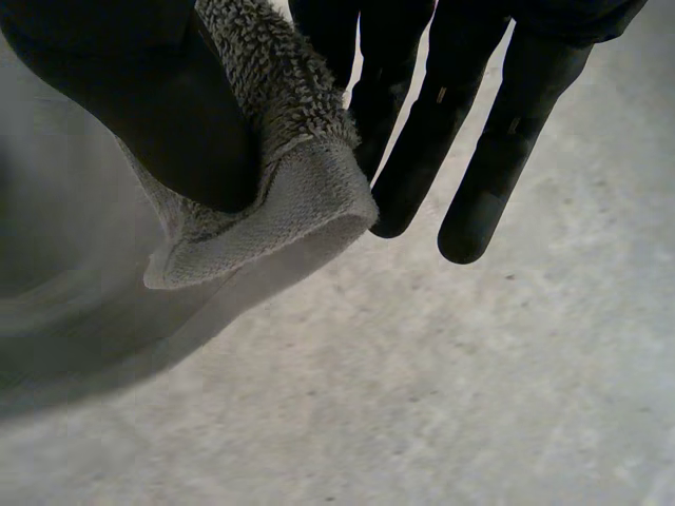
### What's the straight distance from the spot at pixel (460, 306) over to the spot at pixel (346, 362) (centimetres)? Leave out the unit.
21.4

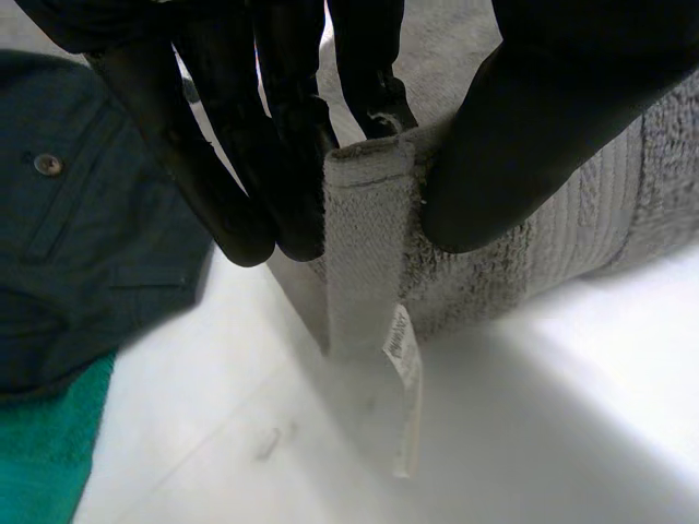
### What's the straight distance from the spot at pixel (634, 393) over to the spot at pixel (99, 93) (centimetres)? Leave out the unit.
35.3

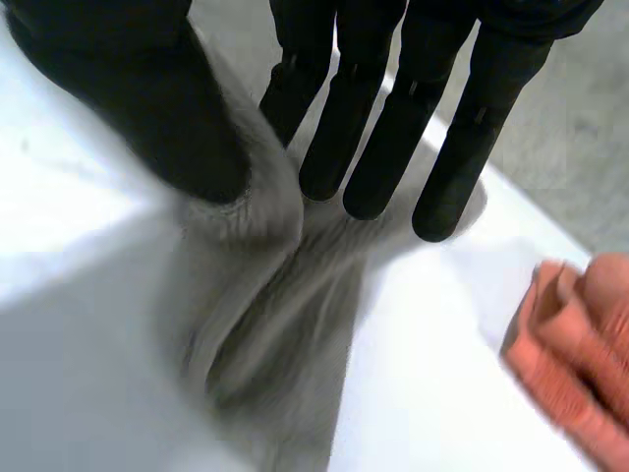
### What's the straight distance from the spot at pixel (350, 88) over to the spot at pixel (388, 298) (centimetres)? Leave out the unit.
10.7

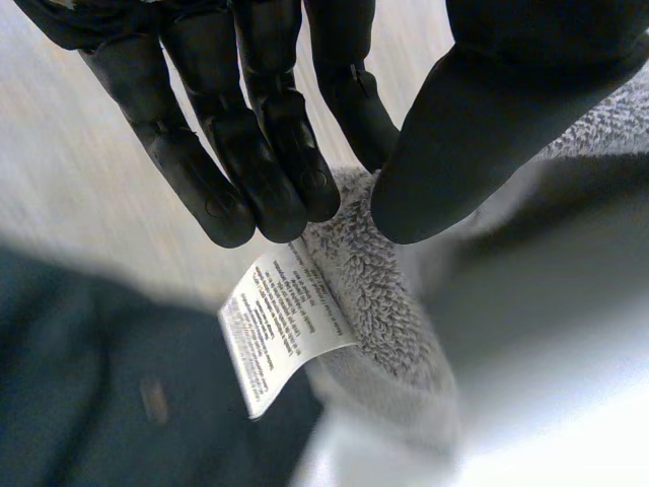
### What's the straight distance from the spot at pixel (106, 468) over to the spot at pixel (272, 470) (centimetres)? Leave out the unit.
10.9

